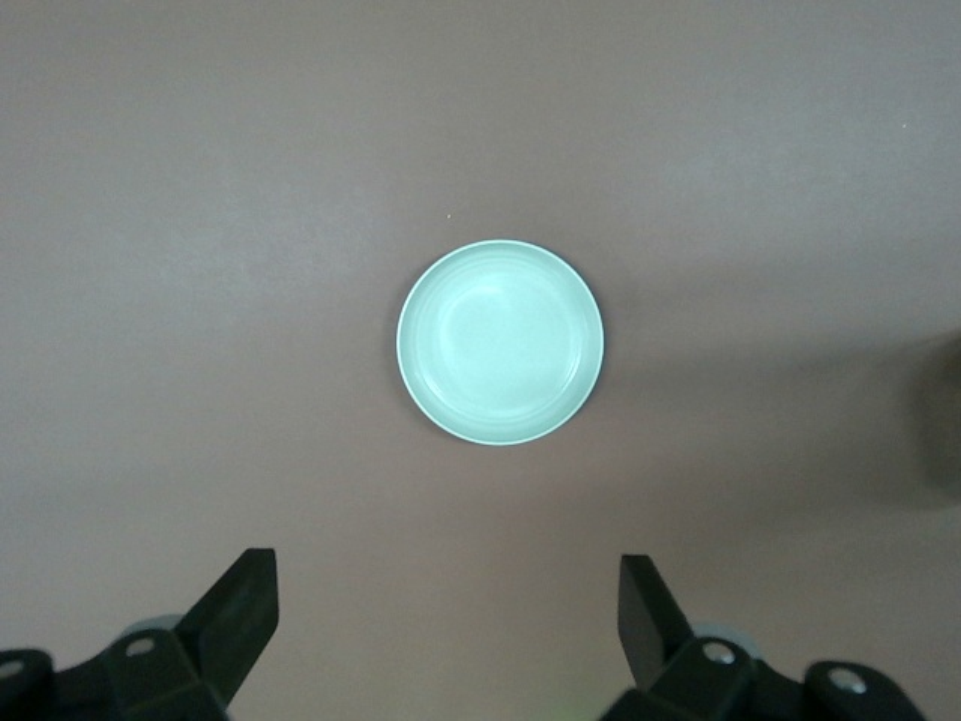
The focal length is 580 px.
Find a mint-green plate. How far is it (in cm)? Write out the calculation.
Pixel: (499, 329)
Edge pixels: (397, 342), (602, 342)
Apparent span = 602 - 397 = 205 px
True span ≈ 18.7 cm
Depth = focal length * true span / apparent span = 580 * 18.7 / 205 = 52.9 cm
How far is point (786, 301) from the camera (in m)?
0.530
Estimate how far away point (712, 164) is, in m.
0.512
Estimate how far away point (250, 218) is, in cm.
53.1
